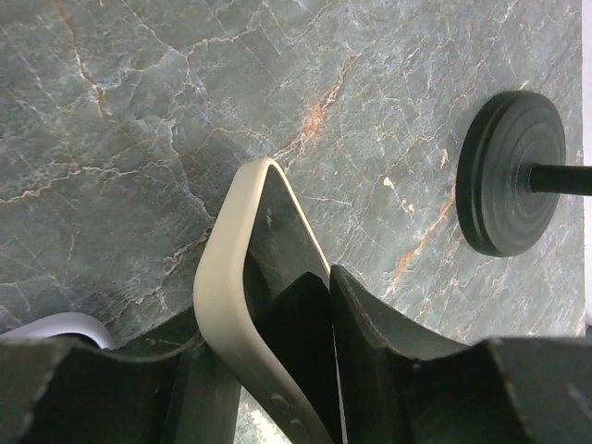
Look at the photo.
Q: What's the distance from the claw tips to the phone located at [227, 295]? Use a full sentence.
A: The Euclidean distance from the gripper fingertips to the phone located at [227, 295] is 0.076 m.
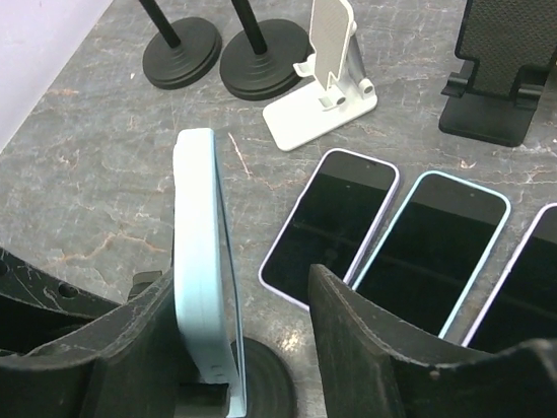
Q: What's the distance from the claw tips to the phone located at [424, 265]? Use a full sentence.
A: The Euclidean distance from the gripper fingertips to the phone located at [424, 265] is 0.213 m.
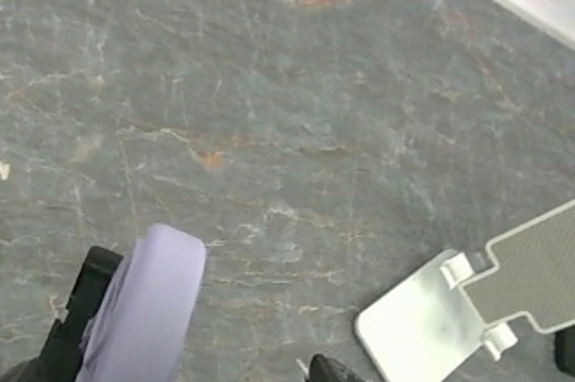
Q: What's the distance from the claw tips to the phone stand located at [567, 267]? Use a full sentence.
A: The Euclidean distance from the gripper fingertips to the phone stand located at [567, 267] is 0.325 m.
